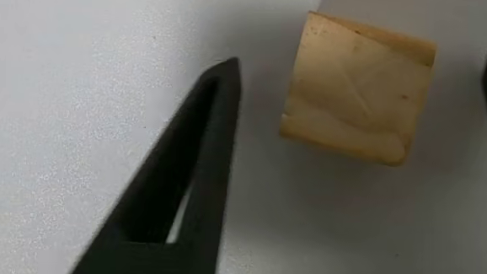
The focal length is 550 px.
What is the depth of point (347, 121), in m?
0.10
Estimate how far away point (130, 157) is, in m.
0.14
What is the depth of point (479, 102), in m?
0.13
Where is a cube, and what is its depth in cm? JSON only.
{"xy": [358, 86], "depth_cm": 10.4}
